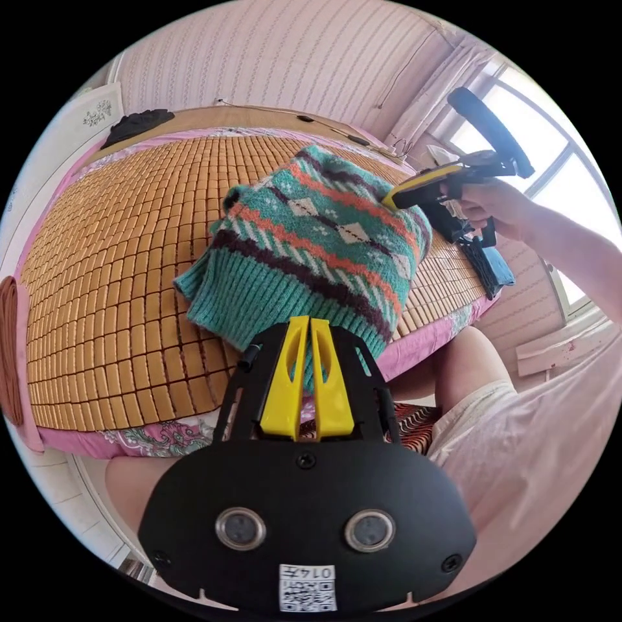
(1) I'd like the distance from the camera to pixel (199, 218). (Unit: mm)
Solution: 282 mm
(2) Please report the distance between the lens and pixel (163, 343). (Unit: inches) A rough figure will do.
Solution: 8 in
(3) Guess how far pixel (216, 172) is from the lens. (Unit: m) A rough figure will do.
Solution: 0.35 m
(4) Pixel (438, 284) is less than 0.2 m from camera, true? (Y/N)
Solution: N
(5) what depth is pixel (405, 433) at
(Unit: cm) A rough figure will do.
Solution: 31 cm
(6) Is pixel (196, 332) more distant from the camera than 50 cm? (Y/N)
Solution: N
